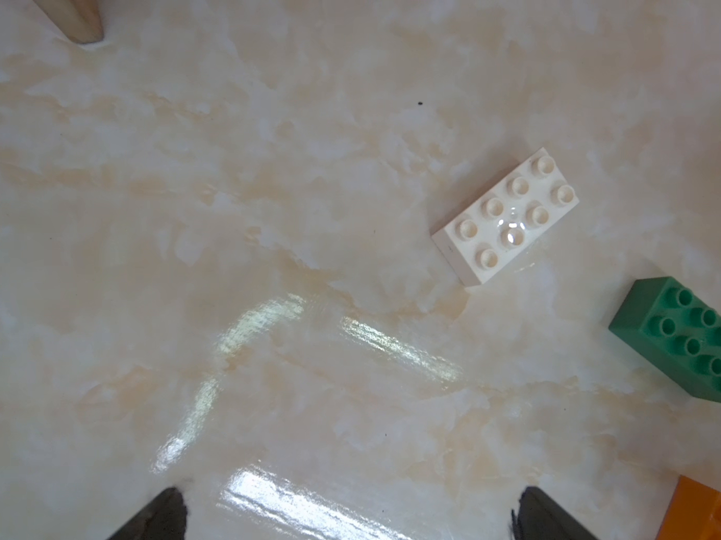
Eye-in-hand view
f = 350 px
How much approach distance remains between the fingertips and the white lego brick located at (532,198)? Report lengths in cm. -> approx. 11.0 cm
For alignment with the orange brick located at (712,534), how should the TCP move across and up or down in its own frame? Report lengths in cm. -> right by 17.9 cm and down by 8.6 cm
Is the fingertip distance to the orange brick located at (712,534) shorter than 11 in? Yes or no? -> yes
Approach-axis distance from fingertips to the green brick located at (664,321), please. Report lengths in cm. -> approx. 8.9 cm
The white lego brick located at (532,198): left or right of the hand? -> right
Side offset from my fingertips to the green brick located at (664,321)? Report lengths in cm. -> right by 15.4 cm
